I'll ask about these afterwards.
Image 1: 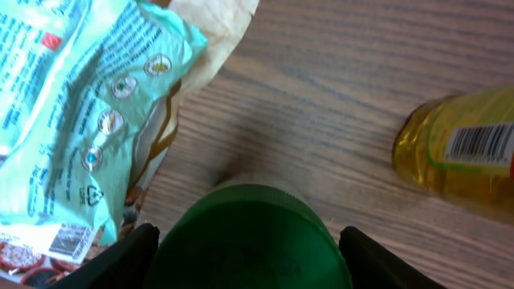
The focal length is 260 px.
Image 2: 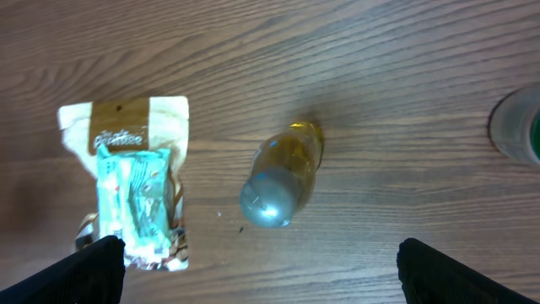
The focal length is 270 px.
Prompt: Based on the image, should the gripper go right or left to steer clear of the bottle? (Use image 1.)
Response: Left

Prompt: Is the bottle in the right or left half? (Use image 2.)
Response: Right

